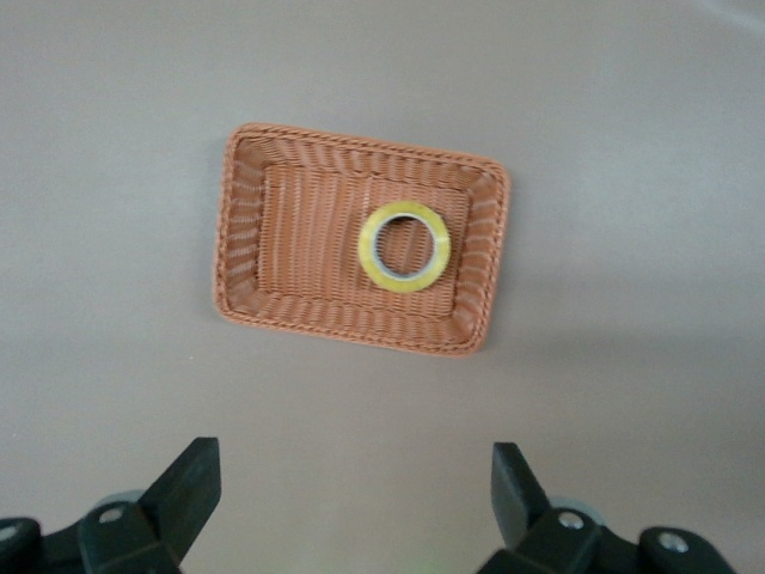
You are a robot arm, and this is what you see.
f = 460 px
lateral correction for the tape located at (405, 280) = right
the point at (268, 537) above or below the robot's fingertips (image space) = below
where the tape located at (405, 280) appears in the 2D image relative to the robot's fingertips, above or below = above
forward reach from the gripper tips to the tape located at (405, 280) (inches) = 16.6
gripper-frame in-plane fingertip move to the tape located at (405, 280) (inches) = 1.3 to the right, then 1.6 up
